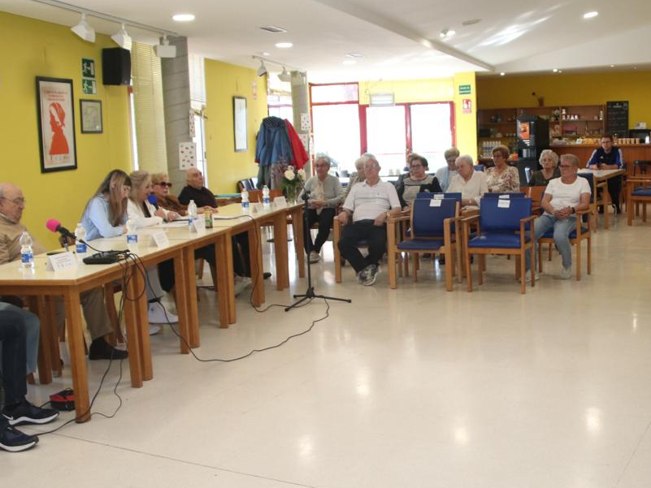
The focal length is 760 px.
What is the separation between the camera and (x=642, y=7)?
1185 cm

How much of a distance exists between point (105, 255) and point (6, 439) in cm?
114

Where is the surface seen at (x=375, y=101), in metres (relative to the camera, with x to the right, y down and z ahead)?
(1.15, -3.27, 17.56)

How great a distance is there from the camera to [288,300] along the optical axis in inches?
264

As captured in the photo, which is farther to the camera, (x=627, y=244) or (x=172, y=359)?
(x=627, y=244)

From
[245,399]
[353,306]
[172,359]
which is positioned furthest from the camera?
[353,306]

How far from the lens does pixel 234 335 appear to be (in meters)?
5.58

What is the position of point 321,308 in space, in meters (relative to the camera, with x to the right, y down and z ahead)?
(-0.03, 0.53, 6.31)

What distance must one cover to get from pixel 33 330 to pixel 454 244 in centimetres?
407

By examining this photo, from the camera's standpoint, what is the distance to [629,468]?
10.1 ft

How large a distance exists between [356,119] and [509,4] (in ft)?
27.7

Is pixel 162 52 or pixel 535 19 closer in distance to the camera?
pixel 162 52

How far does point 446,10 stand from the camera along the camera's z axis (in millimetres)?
9536

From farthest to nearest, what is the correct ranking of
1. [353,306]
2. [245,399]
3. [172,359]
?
[353,306] > [172,359] > [245,399]

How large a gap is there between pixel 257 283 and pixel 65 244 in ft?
7.18

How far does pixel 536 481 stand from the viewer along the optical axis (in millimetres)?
3005

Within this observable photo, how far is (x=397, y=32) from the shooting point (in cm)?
1014

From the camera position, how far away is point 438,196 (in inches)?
278

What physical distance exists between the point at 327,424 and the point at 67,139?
19.1 ft

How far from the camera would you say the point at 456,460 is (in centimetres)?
324

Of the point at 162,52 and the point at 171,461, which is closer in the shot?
the point at 171,461

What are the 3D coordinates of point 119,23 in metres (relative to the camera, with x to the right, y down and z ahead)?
(-2.17, -2.32, 8.17)

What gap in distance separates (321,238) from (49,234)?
2906mm
